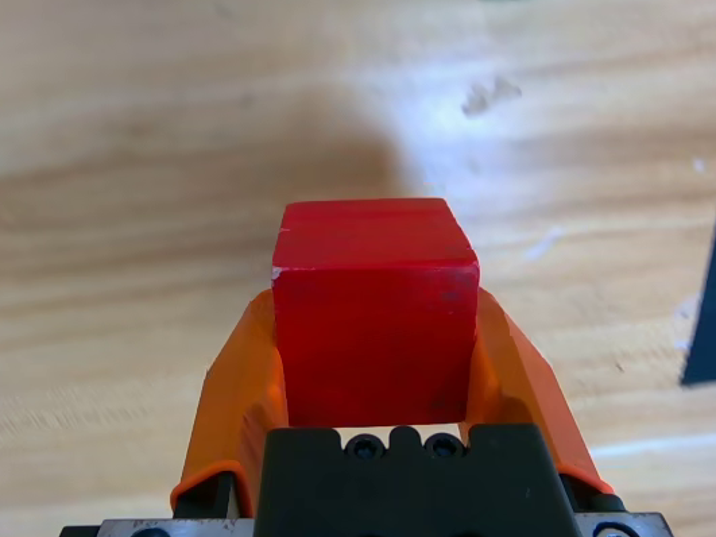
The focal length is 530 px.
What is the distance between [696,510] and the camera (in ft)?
0.799

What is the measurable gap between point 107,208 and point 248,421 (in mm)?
103

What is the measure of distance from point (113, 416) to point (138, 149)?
106mm

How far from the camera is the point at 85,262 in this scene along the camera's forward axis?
17.2 centimetres

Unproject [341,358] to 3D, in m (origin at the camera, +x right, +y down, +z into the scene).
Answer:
(-0.004, 0.019, 0.114)

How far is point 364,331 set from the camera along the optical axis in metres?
0.111

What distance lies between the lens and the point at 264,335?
117 mm

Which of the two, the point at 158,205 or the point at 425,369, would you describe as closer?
the point at 425,369

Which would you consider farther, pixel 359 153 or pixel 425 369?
pixel 359 153

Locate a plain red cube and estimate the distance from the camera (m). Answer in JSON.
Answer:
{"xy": [371, 319], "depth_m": 0.110}

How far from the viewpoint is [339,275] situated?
105 mm

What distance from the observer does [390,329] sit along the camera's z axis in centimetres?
11.1

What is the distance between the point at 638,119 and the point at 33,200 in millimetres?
190

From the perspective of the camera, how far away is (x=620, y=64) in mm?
158

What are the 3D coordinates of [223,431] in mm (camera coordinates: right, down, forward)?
(-24, 29, 93)

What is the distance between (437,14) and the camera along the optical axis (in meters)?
0.149

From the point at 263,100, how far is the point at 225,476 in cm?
10.9

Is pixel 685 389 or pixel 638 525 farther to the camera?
pixel 685 389
